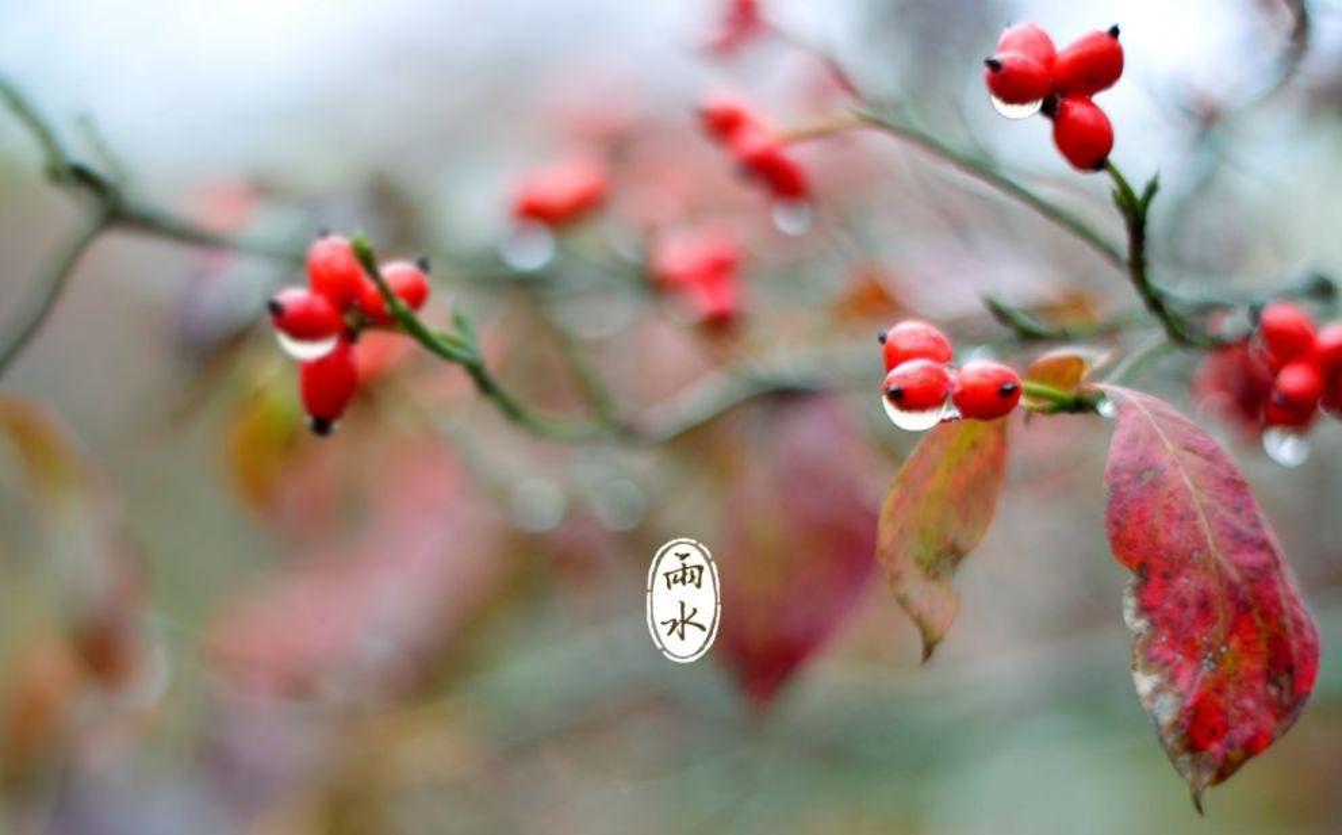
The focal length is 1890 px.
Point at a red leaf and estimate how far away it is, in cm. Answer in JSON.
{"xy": [1201, 596], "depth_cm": 22.3}
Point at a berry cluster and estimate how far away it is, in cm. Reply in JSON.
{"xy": [337, 321], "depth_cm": 26.2}
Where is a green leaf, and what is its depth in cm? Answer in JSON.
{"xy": [939, 520], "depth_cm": 23.1}
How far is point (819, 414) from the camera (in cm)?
34.2
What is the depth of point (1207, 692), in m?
0.221
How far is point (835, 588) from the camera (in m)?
0.327
